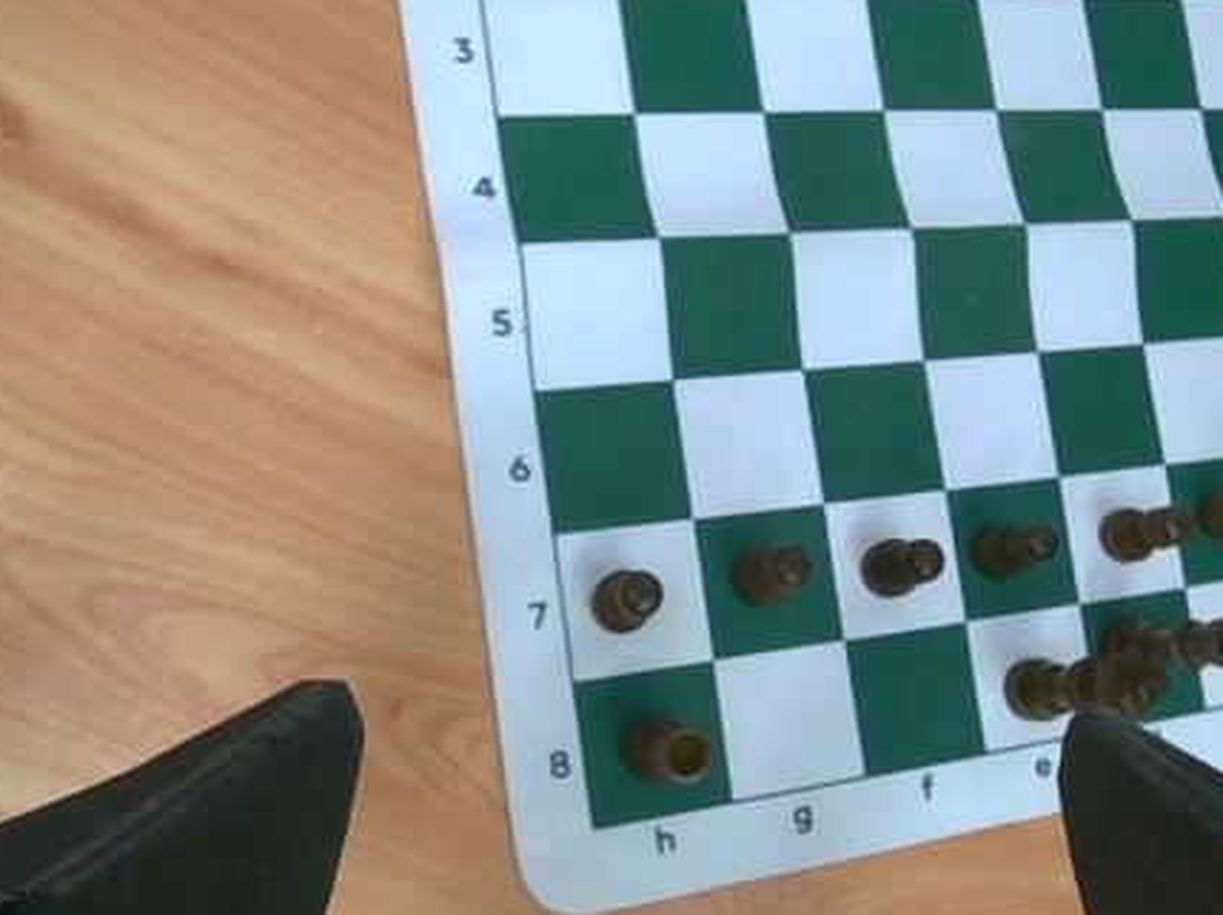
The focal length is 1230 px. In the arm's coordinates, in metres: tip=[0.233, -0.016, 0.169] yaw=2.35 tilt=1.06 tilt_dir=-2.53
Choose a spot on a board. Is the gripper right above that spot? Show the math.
Board: at (950, 246)
Going straight down, the gripper lands at: (518, 745)
Gap right in the image ≈ 0.115 m
Gap up in the image ≈ 0.144 m
Image right, in the arm's axes = (cos(yaw), sin(yaw)) = (cos(2.35), sin(2.35)) = (-0.703, 0.711)
Image up, in the arm's axes = (-sin(yaw), cos(yaw)) = (-0.711, -0.703)
Move = gap right · image right + gap up · image up = 0.115 · (-0.703, 0.711) + 0.144 · (-0.711, -0.703) = (-0.183, -0.019) m
Target = tip + move = (0.233, -0.016) + (-0.183, -0.019) = (0.050, -0.035) m
Distance to move = √((-0.183)² + (-0.019)²) = 0.184 m
Lined up (within 0.02 m)? 0.184 ≥ 0.02, so no
